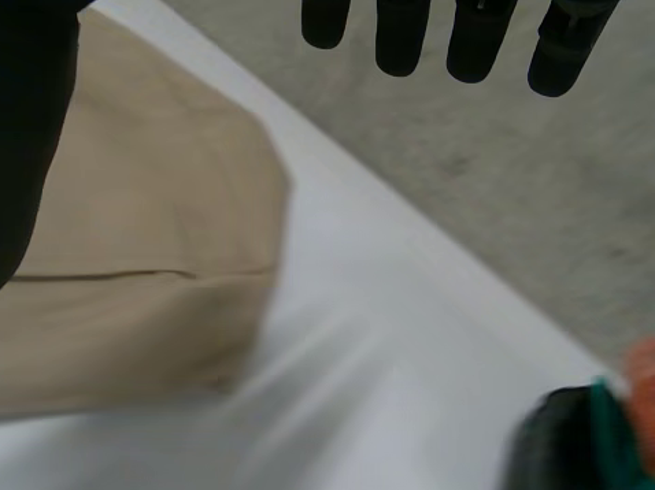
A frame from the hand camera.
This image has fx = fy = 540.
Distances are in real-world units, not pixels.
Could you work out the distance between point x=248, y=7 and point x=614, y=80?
18.2 inches

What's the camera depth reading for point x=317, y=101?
28.4 inches

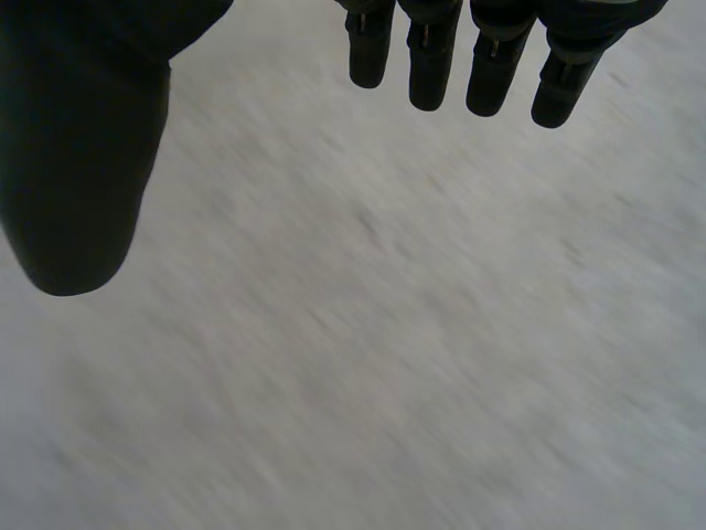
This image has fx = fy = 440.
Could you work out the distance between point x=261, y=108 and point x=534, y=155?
16.5 inches

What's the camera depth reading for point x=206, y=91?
23.7 inches

